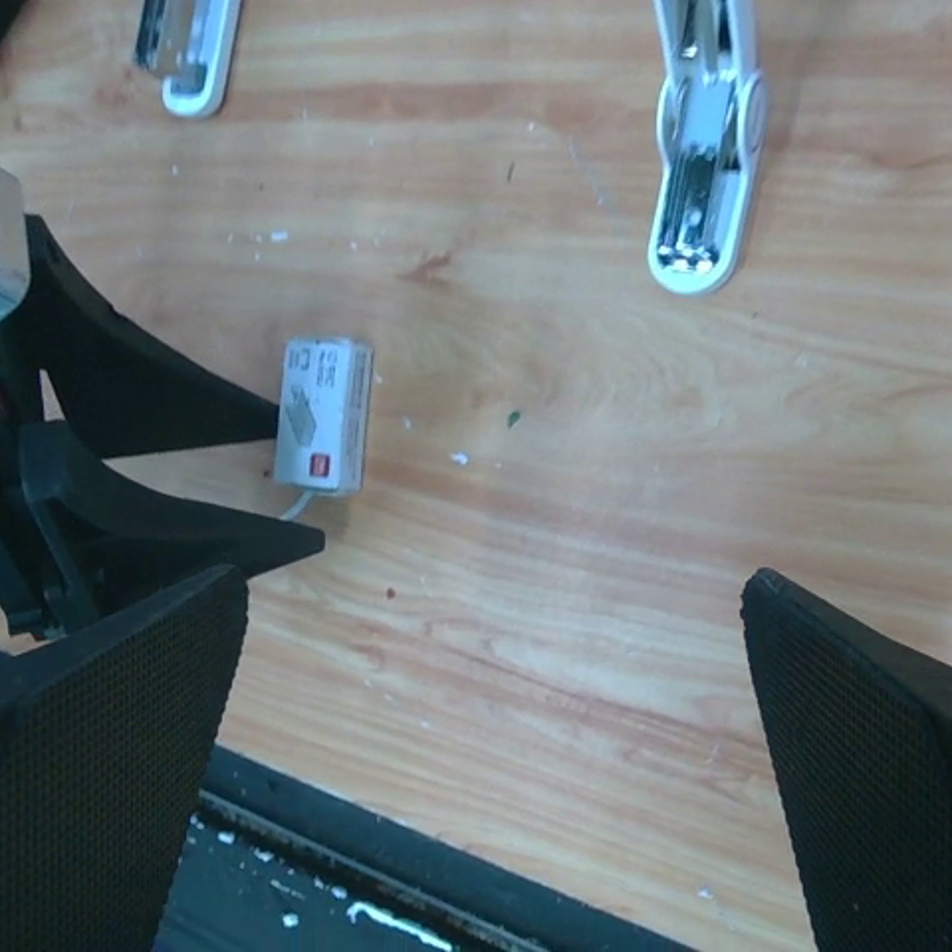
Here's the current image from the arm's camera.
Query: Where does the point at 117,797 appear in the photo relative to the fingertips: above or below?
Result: below
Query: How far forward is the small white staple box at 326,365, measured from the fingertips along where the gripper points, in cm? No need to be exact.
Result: 16 centimetres
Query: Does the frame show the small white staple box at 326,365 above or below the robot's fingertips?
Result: above
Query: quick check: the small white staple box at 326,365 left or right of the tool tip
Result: left
